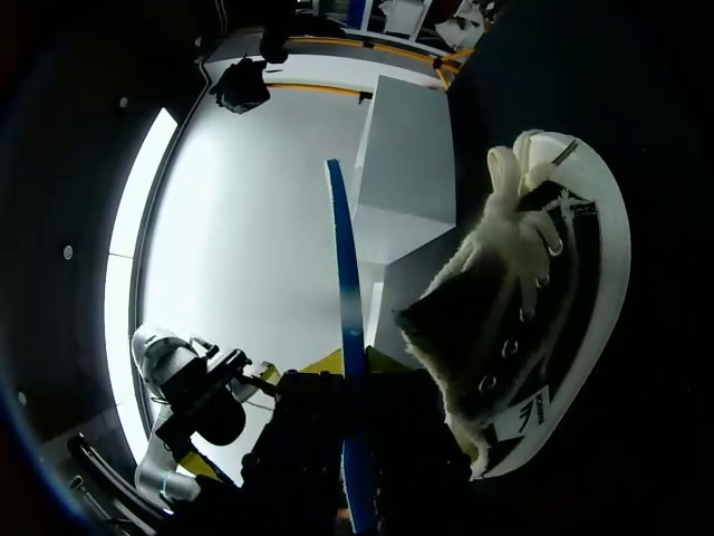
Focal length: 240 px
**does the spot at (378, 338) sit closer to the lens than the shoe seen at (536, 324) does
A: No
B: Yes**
A

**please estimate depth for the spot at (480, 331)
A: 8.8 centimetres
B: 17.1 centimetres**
A

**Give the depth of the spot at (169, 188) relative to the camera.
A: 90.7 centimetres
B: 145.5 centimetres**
B

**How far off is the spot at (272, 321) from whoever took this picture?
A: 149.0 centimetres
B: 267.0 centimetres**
A

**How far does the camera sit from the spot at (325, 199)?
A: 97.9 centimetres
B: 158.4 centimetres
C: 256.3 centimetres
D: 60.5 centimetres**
B

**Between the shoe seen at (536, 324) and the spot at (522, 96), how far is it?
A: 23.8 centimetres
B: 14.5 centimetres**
A

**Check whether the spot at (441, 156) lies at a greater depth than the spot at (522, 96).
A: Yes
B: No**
A

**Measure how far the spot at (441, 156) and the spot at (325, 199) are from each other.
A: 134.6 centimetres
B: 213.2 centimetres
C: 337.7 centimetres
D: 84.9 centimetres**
A

